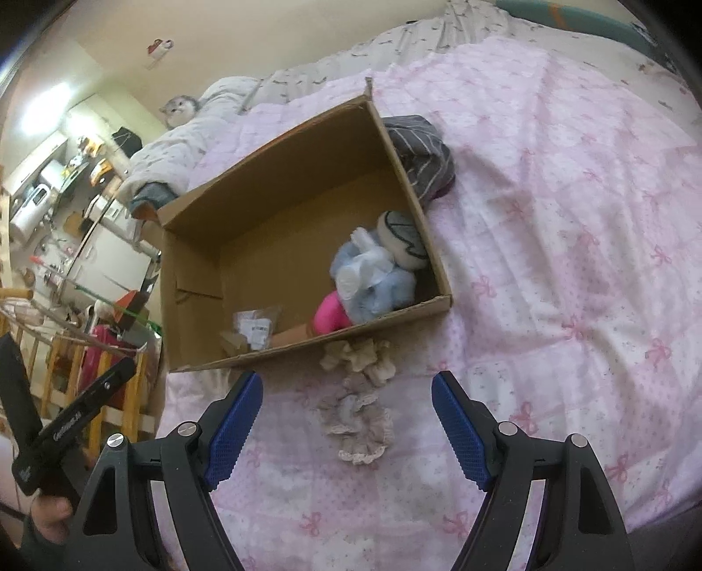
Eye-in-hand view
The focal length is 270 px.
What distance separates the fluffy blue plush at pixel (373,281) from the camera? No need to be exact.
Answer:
8 inches
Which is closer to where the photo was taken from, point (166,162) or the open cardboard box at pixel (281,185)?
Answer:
the open cardboard box at pixel (281,185)
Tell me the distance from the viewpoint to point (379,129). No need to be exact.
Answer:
7 inches
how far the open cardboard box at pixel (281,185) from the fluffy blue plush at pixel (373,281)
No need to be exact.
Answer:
6 inches
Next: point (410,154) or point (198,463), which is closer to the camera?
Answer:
point (198,463)
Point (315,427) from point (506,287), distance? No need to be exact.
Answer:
8 inches
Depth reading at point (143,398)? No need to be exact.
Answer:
49 inches
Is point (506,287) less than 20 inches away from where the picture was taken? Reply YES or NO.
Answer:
YES
